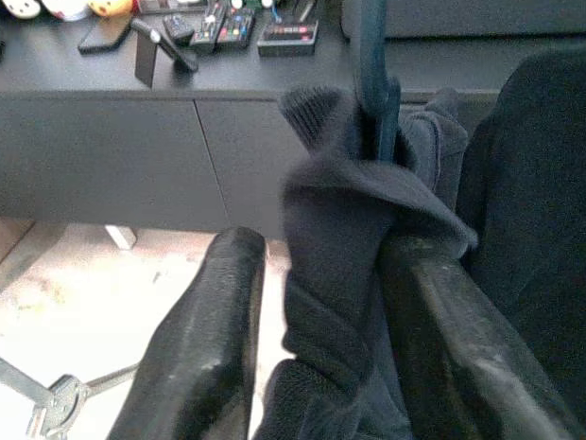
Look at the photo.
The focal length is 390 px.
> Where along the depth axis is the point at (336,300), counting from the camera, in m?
0.086 m.
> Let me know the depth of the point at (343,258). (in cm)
8.6 cm.
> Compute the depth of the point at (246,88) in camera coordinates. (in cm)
50.3 cm.
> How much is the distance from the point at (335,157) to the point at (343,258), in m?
0.023 m.
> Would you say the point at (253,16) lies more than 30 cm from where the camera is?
Yep.
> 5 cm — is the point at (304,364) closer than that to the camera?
Nope.
